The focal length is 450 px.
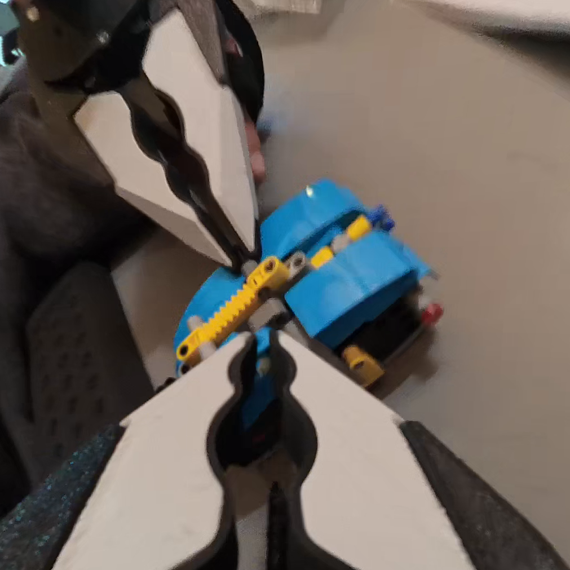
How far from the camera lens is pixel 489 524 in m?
0.068

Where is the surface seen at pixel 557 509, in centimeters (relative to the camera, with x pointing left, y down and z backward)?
(-9.0, 7.4, -14.1)

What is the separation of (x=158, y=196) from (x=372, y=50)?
0.560ft

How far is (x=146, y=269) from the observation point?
342 millimetres

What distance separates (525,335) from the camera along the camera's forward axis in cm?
17.4

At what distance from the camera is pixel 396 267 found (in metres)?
0.161

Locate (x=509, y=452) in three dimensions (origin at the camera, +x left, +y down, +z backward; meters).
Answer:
(-0.081, 0.061, -0.157)

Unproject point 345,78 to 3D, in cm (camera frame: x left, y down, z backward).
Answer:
(-3.5, -11.5, -30.0)

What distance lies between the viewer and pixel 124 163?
205 mm

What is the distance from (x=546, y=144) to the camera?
0.206 metres

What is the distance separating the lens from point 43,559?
0.059 meters

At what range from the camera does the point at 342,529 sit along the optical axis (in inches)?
2.61

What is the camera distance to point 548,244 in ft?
0.610
